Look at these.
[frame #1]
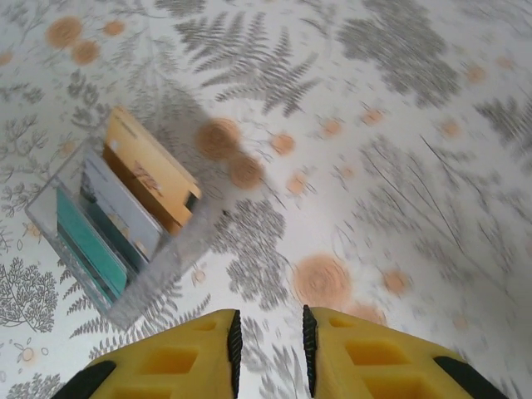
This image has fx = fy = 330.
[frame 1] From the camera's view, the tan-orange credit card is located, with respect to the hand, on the left.
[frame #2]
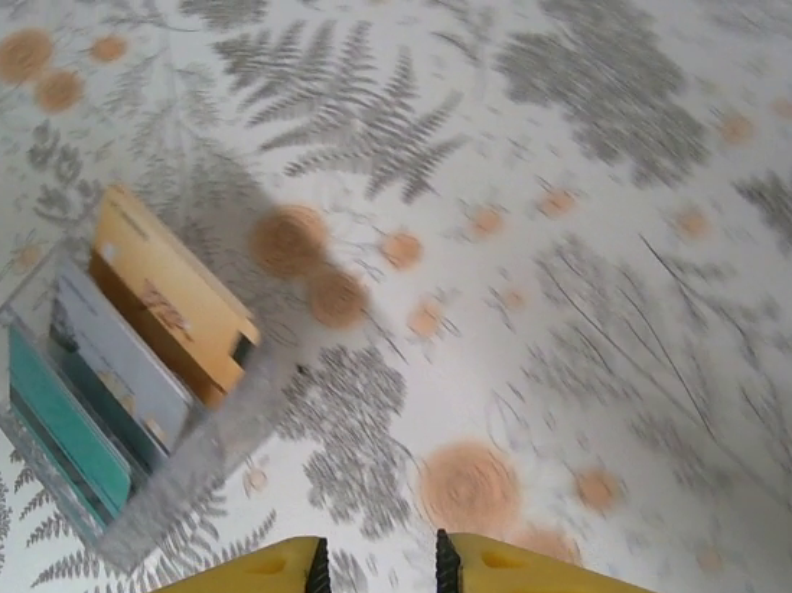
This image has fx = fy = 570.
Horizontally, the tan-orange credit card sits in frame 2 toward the left.
